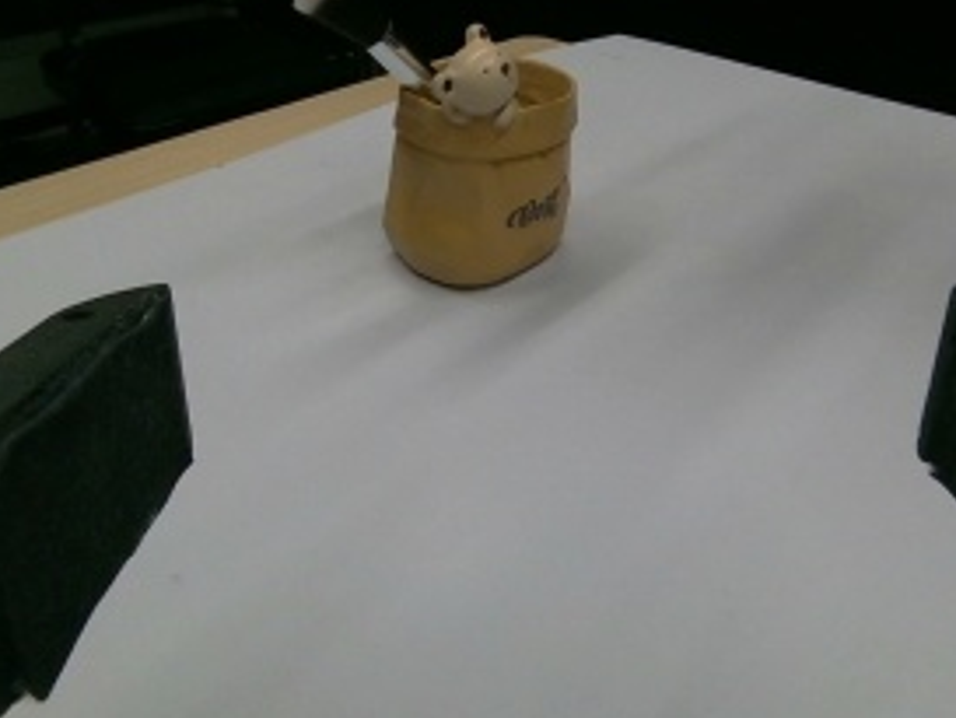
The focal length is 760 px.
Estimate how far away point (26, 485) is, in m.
0.064
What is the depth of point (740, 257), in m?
0.360
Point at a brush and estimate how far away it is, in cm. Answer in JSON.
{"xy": [337, 1], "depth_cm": 27.0}
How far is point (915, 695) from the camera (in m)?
0.184
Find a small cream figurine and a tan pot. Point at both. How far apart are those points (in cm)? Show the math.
Small cream figurine: pixel (470, 85), depth: about 27.0 cm
Tan pot: pixel (478, 180), depth: about 29.8 cm
Gap across the image: about 2.9 cm
Depth gap = 29.8 - 27.0 = 2.8 cm
Distance = sqrt(gap across the image^2 + depth gap^2) = sqrt(2.9^2 + 2.8^2) = 4.0 cm
